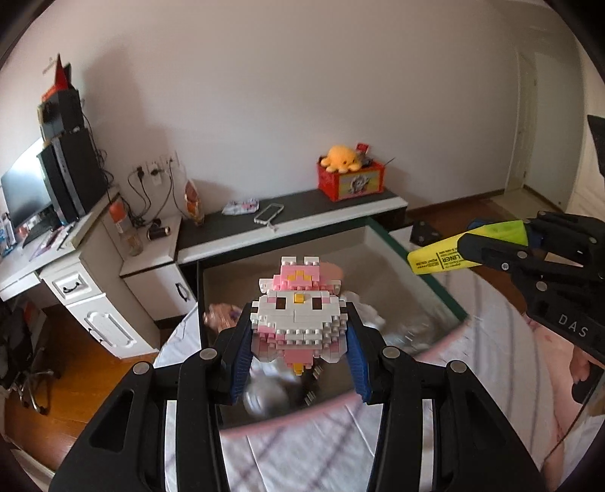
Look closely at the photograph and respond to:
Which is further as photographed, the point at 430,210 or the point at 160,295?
the point at 430,210

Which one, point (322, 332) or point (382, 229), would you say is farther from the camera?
point (382, 229)

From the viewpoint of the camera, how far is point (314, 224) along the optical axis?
40.30 inches

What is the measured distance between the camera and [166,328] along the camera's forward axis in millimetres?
1079

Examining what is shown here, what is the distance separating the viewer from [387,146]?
4.288 ft

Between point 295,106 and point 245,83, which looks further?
point 295,106

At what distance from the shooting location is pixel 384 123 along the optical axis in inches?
47.60

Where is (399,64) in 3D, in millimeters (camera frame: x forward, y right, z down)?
(986, 632, -1130)

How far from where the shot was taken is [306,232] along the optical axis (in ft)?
1.14

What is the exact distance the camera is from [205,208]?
117.9 cm

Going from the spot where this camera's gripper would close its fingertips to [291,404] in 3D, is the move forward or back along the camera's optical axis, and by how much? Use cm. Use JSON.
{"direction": "forward", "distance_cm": 5.3}

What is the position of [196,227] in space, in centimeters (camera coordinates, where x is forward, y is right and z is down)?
(108.5, -49.7, -10.5)

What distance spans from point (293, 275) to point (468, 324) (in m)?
0.29

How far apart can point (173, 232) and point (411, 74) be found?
168.3 cm

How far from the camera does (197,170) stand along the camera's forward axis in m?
1.05

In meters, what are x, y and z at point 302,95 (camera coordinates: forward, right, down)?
(0.990, 0.028, -0.772)

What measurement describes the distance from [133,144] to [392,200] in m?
1.37

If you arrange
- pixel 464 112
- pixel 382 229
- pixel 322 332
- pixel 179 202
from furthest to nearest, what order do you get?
pixel 464 112
pixel 179 202
pixel 382 229
pixel 322 332

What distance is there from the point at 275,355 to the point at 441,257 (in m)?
0.14

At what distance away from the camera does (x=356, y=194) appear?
1.19m

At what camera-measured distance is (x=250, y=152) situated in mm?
1090

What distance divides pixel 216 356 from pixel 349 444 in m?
0.19

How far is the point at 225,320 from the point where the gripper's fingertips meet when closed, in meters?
0.15

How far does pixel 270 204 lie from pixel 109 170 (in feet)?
2.97

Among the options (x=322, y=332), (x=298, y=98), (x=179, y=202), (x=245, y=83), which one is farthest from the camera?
(x=179, y=202)

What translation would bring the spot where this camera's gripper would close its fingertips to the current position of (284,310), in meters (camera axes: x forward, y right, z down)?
(-0.036, -0.005, -0.009)

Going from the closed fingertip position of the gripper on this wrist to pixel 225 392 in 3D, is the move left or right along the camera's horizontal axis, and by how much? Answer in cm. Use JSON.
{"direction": "left", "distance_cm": 2.2}
